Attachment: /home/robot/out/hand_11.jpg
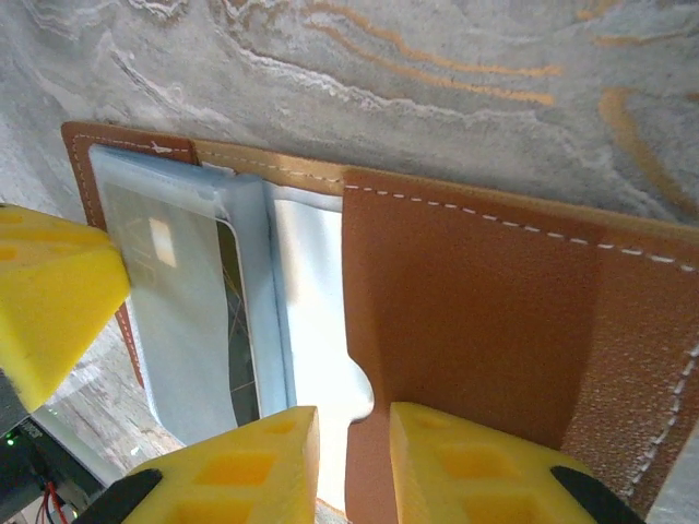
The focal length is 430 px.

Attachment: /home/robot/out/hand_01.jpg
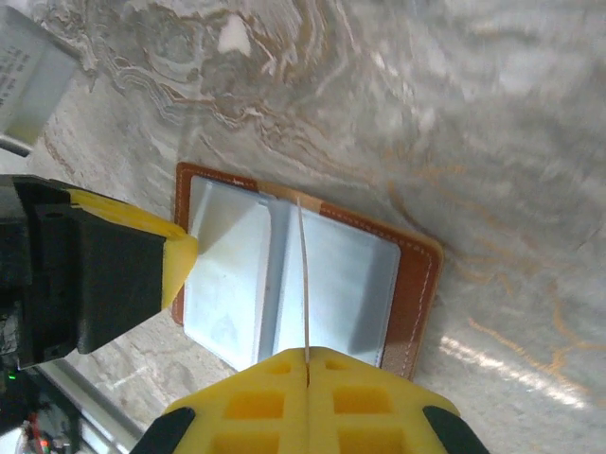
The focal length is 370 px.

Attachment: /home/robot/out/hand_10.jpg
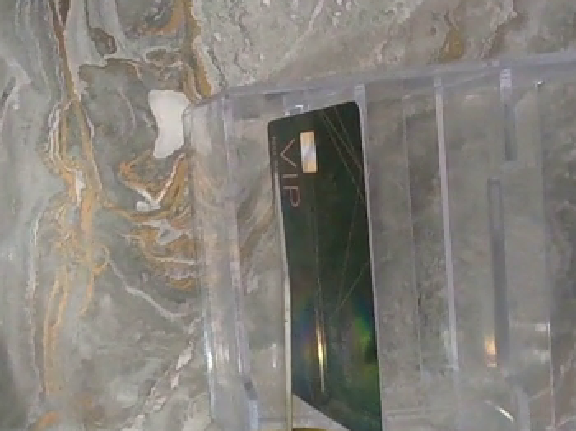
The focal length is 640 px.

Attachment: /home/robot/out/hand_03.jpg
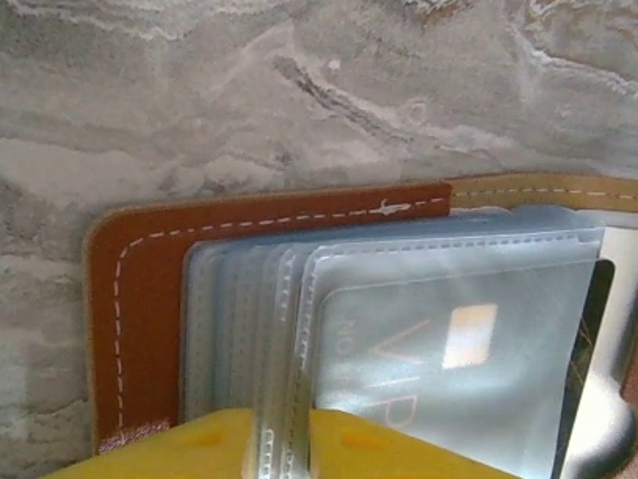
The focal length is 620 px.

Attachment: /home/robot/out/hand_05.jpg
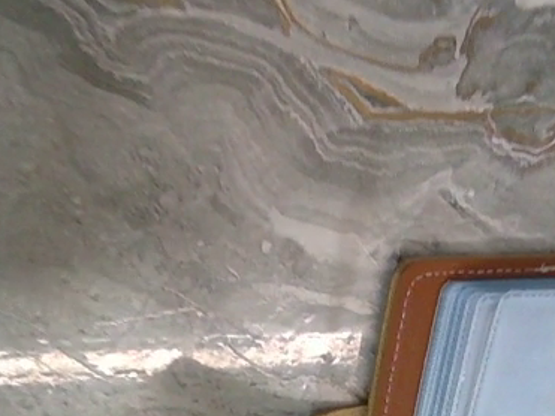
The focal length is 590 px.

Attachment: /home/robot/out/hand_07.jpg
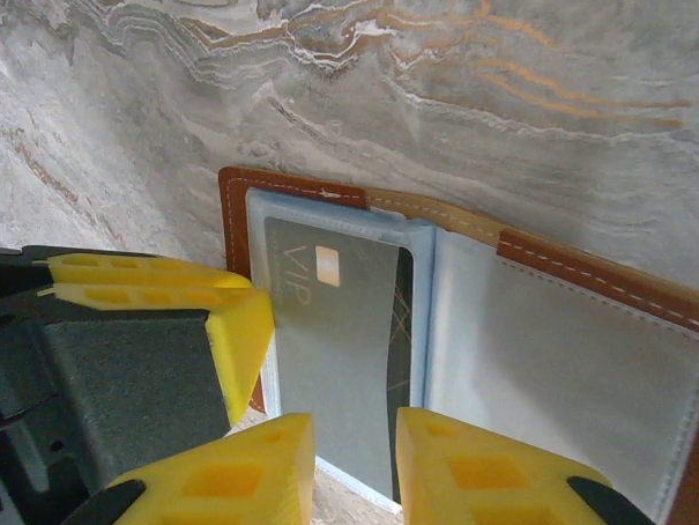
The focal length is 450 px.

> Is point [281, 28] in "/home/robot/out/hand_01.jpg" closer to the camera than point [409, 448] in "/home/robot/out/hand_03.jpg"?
Nope
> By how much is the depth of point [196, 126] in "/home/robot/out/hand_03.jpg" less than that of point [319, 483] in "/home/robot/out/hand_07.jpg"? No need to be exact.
0.11 meters
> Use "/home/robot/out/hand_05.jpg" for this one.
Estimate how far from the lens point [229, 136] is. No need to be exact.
0.12 meters
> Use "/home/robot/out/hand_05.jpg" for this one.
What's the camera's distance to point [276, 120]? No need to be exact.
0.12 meters
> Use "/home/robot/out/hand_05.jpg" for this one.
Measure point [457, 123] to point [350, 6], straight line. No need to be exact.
0.04 meters
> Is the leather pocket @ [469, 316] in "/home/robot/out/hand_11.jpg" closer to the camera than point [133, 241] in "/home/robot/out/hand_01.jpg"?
Yep
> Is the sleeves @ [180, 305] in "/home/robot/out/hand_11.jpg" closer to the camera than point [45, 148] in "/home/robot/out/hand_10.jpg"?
Yep
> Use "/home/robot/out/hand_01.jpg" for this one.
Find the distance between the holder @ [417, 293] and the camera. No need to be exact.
0.15 meters
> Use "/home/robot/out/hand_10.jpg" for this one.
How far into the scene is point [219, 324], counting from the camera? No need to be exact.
0.21 meters
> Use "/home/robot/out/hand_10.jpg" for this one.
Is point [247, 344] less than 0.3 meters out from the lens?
Yep
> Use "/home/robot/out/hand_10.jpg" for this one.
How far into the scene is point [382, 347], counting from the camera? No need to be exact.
0.21 meters
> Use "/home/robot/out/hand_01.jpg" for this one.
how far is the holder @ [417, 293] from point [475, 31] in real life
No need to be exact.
0.10 meters
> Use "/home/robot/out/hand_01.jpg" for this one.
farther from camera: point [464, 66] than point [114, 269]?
Nope
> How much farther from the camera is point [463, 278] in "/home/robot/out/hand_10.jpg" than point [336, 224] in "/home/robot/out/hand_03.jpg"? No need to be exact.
0.12 meters
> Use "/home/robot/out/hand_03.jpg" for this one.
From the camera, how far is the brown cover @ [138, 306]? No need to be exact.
0.08 meters
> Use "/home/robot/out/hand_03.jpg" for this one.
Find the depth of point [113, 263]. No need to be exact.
0.08 meters
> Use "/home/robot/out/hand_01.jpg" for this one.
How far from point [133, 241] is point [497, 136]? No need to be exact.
0.14 meters
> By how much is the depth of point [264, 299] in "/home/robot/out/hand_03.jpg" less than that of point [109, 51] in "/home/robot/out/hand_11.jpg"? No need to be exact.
0.02 meters
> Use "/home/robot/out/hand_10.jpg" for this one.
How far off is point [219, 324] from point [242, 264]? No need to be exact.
0.02 meters
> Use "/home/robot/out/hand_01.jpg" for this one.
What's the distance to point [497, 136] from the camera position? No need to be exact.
0.13 meters
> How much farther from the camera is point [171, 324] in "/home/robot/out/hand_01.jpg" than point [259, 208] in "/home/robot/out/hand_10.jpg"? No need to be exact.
0.04 meters
